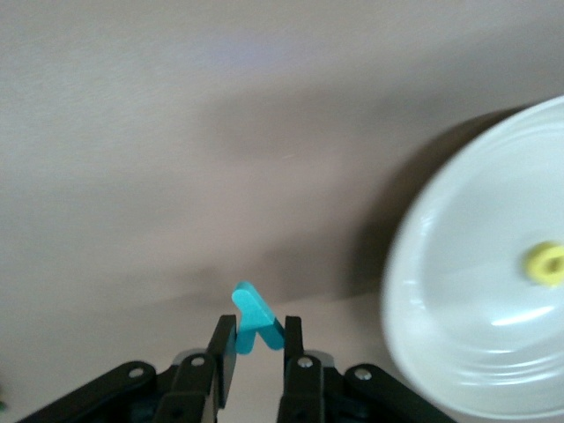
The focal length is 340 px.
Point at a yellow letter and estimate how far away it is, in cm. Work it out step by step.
Pixel: (548, 263)
Edge pixels: (542, 242), (542, 285)
Size in the image = 285 - 242 = 43 px
Physical size ≈ 2.7 cm
Distance = focal length × physical size / size in the image = 340 × 2.7 / 43 = 21.3 cm
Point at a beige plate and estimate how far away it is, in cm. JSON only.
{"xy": [467, 265], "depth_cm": 20.0}
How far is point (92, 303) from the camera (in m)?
0.197
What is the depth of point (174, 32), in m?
0.157
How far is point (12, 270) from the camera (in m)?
0.187
